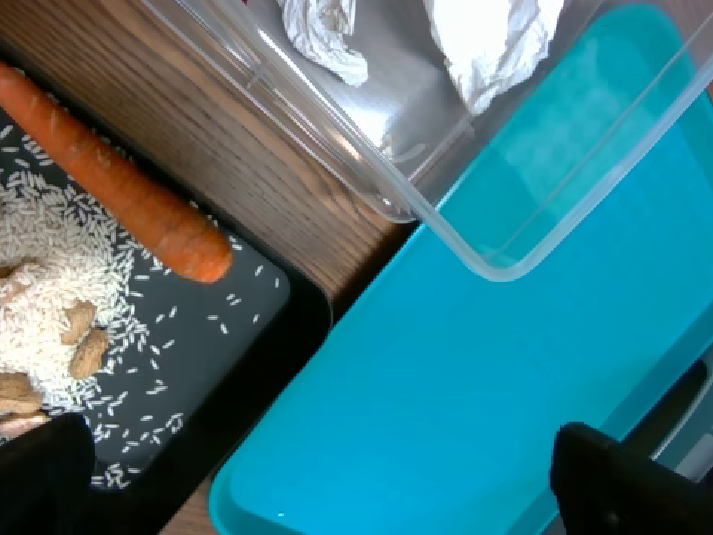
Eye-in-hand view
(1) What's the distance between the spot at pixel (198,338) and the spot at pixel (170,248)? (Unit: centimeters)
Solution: roughly 6.6 centimeters
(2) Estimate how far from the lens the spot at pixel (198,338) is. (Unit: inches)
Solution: Looks like 10.1 inches.
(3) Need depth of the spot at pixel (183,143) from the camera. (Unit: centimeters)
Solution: 22.4 centimeters from the camera.
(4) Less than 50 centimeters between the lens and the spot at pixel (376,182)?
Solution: yes
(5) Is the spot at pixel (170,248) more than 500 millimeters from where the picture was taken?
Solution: no
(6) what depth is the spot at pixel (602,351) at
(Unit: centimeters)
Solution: Roughly 39.6 centimeters from the viewpoint.
